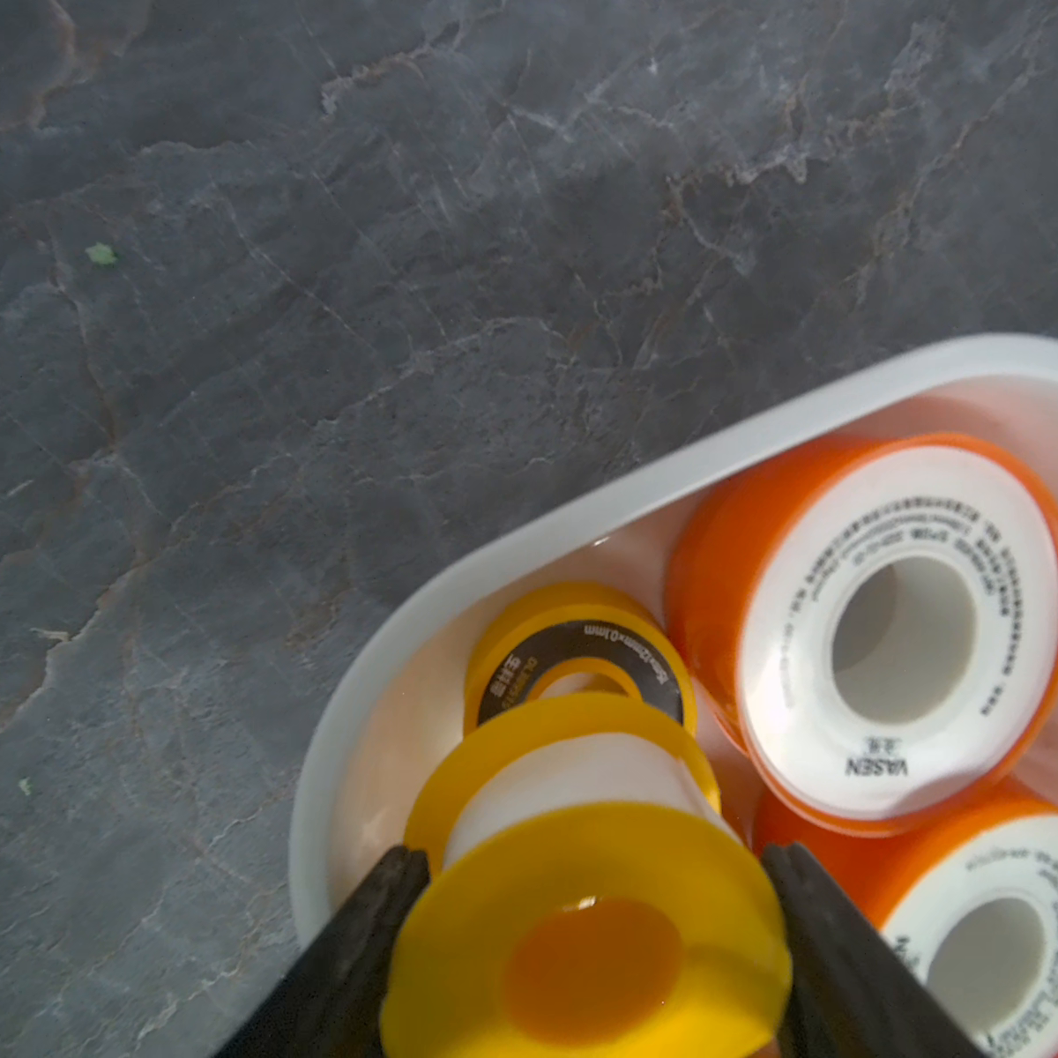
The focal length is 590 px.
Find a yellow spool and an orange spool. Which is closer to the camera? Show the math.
Yellow spool: pixel (588, 938), depth ≈ 7.8 cm
Orange spool: pixel (875, 575), depth ≈ 11.4 cm
Depths: 7.8 < 11.4
Answer: yellow spool
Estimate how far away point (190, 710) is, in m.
0.14
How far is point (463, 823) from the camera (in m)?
0.09
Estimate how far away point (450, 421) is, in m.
0.14
